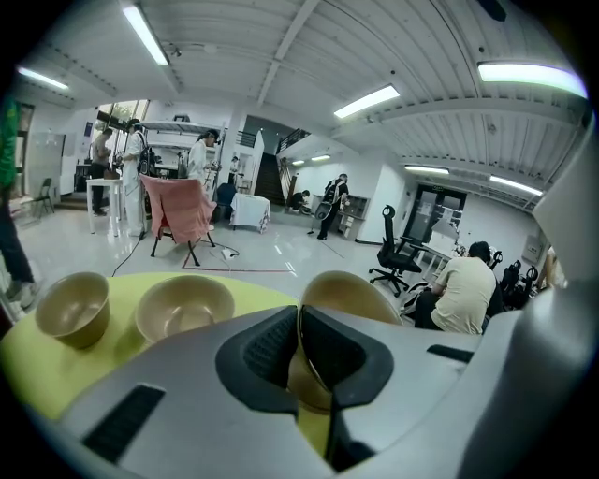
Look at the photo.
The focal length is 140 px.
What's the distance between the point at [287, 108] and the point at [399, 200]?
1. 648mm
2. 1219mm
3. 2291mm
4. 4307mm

4. 4307mm

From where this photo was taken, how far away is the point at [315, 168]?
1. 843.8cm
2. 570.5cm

2. 570.5cm

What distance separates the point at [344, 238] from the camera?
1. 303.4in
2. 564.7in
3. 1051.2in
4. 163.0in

4. 163.0in

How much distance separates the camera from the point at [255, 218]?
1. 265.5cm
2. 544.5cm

1. 265.5cm

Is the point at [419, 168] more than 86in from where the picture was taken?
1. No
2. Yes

2. Yes

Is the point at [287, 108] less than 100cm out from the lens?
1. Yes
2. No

2. No

